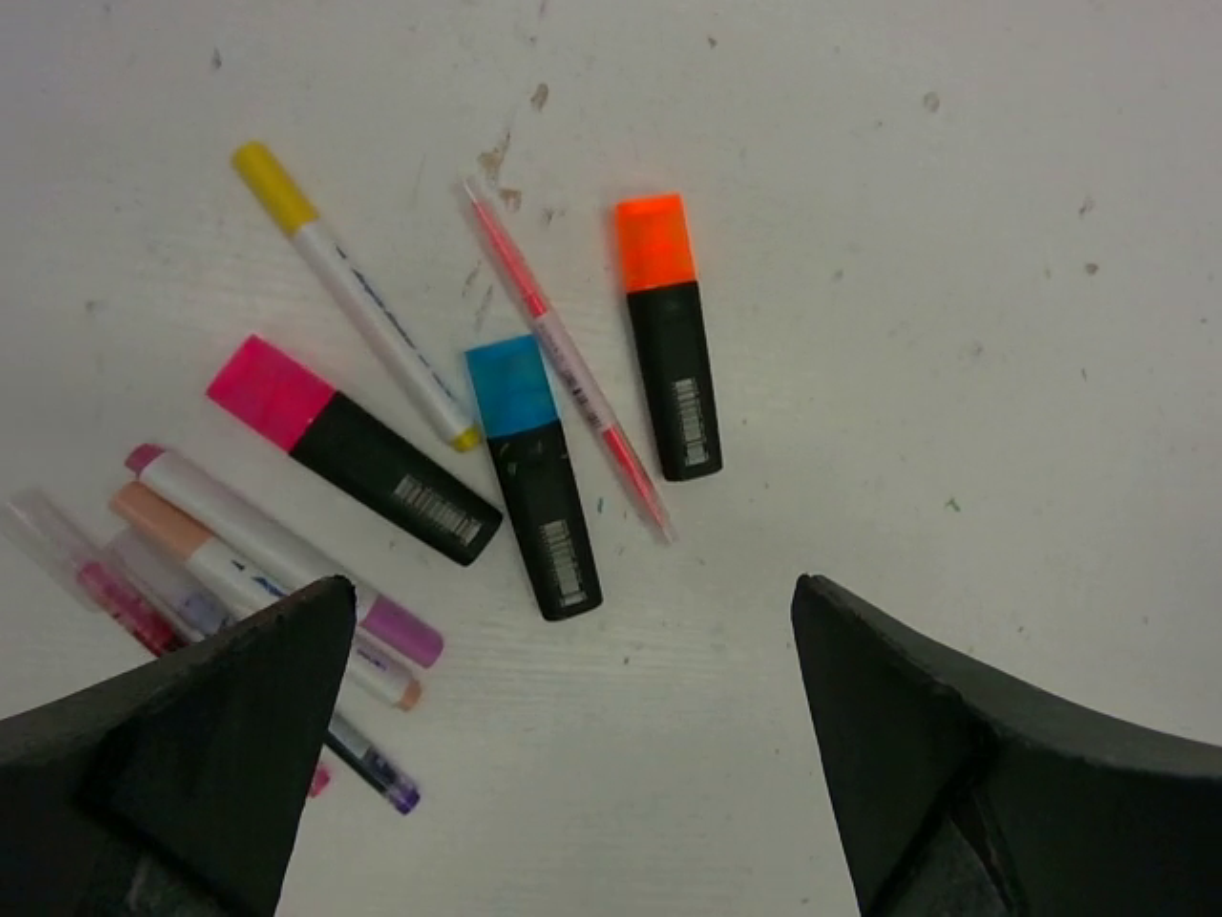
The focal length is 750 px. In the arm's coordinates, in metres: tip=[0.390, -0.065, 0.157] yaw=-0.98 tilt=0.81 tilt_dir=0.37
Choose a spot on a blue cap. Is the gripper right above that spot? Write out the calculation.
Blue cap: at (506, 371)
Spot straight below the gripper: (517, 512)
Gap right in the image ~ -0.005 m
Gap up in the image ~ 0.049 m
Image right, in the arm's axes = (cos(yaw), sin(yaw)) = (cos(-0.98), sin(-0.98)) = (0.557, -0.830)
Image up, in the arm's axes = (-sin(yaw), cos(yaw)) = (0.830, 0.557)
Move = gap right * image right + gap up * image up = -0.005 * (0.557, -0.830) + 0.049 * (0.830, 0.557) = (0.038, 0.031) m
Target = tip + move = (0.390, -0.065) + (0.038, 0.031) = (0.428, -0.034) m
Distance to move = sqrt(0.038**2 + 0.031**2) = 0.049 m
Lined up (within 0.02 m)? 0.049 >= 0.02, so no
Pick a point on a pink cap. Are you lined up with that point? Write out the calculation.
Pink cap: at (260, 386)
Spot straight below the gripper: (517, 512)
Gap right in the image ~ -0.083 m
Gap up in the image ~ 0.043 m
Image right, in the arm's axes = (cos(yaw), sin(yaw)) = (cos(-0.98), sin(-0.98)) = (0.557, -0.830)
Image up, in the arm's axes = (-sin(yaw), cos(yaw)) = (0.830, 0.557)
Move = gap right * image right + gap up * image up = -0.083 * (0.557, -0.830) + 0.043 * (0.830, 0.557) = (-0.011, 0.093) m
Target = tip + move = (0.390, -0.065) + (-0.011, 0.093) = (0.379, 0.028) m
Distance to move = sqrt((-0.011)**2 + 0.093**2) = 0.094 m
Lined up (within 0.02 m)? 0.094 >= 0.02, so no
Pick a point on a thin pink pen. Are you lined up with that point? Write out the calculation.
Thin pink pen: at (558, 344)
Spot straight below the gripper: (517, 512)
Gap right in the image ~ 0.016 m
Gap up in the image ~ 0.059 m
Image right, in the arm's axes = (cos(yaw), sin(yaw)) = (cos(-0.98), sin(-0.98)) = (0.557, -0.830)
Image up, in the arm's axes = (-sin(yaw), cos(yaw)) = (0.830, 0.557)
Move = gap right * image right + gap up * image up = 0.016 * (0.557, -0.830) + 0.059 * (0.830, 0.557) = (0.058, 0.020) m
Target = tip + move = (0.390, -0.065) + (0.058, 0.020) = (0.448, -0.045) m
Distance to move = sqrt(0.058**2 + 0.020**2) = 0.061 m
Lined up (within 0.02 m)? 0.061 >= 0.02, so no
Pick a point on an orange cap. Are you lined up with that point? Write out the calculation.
Orange cap: at (652, 228)
Spot straight below the gripper: (517, 512)
Gap right in the image ~ 0.048 m
Gap up in the image ~ 0.102 m
Image right, in the arm's axes = (cos(yaw), sin(yaw)) = (cos(-0.98), sin(-0.98)) = (0.557, -0.830)
Image up, in the arm's axes = (-sin(yaw), cos(yaw)) = (0.830, 0.557)
Move = gap right * image right + gap up * image up = 0.048 * (0.557, -0.830) + 0.102 * (0.830, 0.557) = (0.111, 0.017) m
Target = tip + move = (0.390, -0.065) + (0.111, 0.017) = (0.501, -0.048) m
Distance to move = sqrt(0.111**2 + 0.017**2) = 0.112 m
Lined up (within 0.02 m)? 0.112 >= 0.02, so no
